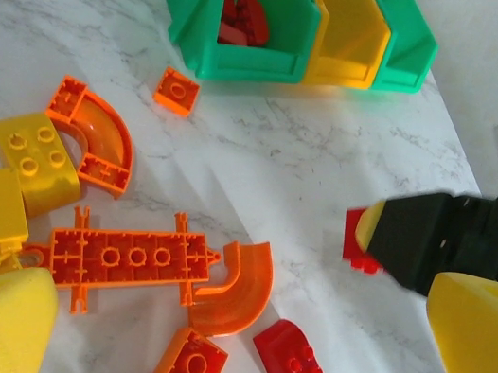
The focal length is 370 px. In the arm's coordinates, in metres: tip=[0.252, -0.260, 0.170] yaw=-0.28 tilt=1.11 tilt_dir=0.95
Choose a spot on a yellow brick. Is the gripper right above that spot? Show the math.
Yellow brick: at (27, 142)
Going straight down, the gripper lands at: (86, 330)
Offset right in the image ≈ -0.058 m
Offset up in the image ≈ 0.097 m
Image right, in the arm's axes = (cos(yaw), sin(yaw)) = (cos(-0.28), sin(-0.28)) = (0.961, -0.276)
Image up, in the arm's axes = (-sin(yaw), cos(yaw)) = (0.276, 0.961)
Move = offset right · image right + offset up · image up = -0.058 · (0.961, -0.276) + 0.097 · (0.276, 0.961) = (-0.029, 0.109) m
Target = tip + move = (0.252, -0.260) + (-0.029, 0.109) = (0.223, -0.151) m
Distance to move = √((-0.029)² + 0.109²) = 0.113 m
Lined up (within 0.02 m)? 0.113 ≥ 0.02, so no
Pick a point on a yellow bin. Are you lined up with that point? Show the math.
Yellow bin: at (354, 33)
Going straight down, the gripper lands at: (86, 330)
Offset right in the image ≈ 0.229 m
Offset up in the image ≈ 0.340 m
Image right, in the arm's axes = (cos(yaw), sin(yaw)) = (cos(-0.28), sin(-0.28)) = (0.961, -0.276)
Image up, in the arm's axes = (-sin(yaw), cos(yaw)) = (0.276, 0.961)
Move = offset right · image right + offset up · image up = 0.229 · (0.961, -0.276) + 0.340 · (0.276, 0.961) = (0.314, 0.264) m
Target = tip + move = (0.252, -0.260) + (0.314, 0.264) = (0.566, 0.004) m
Distance to move = √(0.314² + 0.264²) = 0.410 m
Lined up (within 0.02 m)? 0.410 ≥ 0.02, so no
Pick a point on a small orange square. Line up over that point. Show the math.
Small orange square: at (177, 91)
Going straight down, the gripper lands at: (86, 330)
Offset right in the image ≈ 0.033 m
Offset up in the image ≈ 0.185 m
Image right, in the arm's axes = (cos(yaw), sin(yaw)) = (cos(-0.28), sin(-0.28)) = (0.961, -0.276)
Image up, in the arm's axes = (-sin(yaw), cos(yaw)) = (0.276, 0.961)
Move = offset right · image right + offset up · image up = 0.033 · (0.961, -0.276) + 0.185 · (0.276, 0.961) = (0.083, 0.169) m
Target = tip + move = (0.252, -0.260) + (0.083, 0.169) = (0.335, -0.091) m
Distance to move = √(0.083² + 0.169²) = 0.188 m
Already lined up (within 0.02 m)? 0.188 ≥ 0.02, so no
